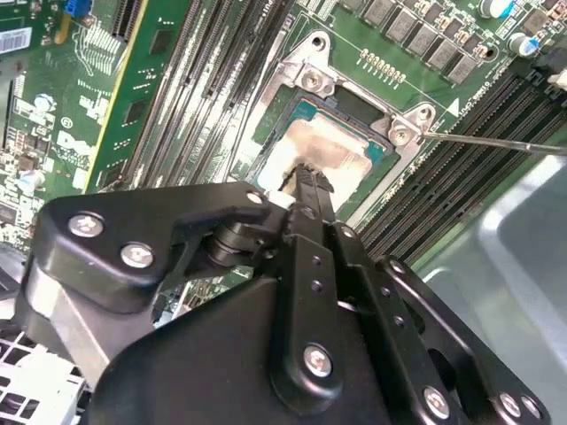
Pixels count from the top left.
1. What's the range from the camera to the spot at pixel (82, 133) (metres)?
0.165m
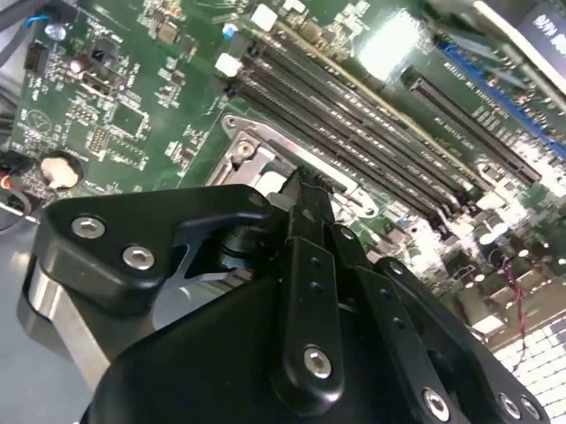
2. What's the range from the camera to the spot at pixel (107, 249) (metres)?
0.068m
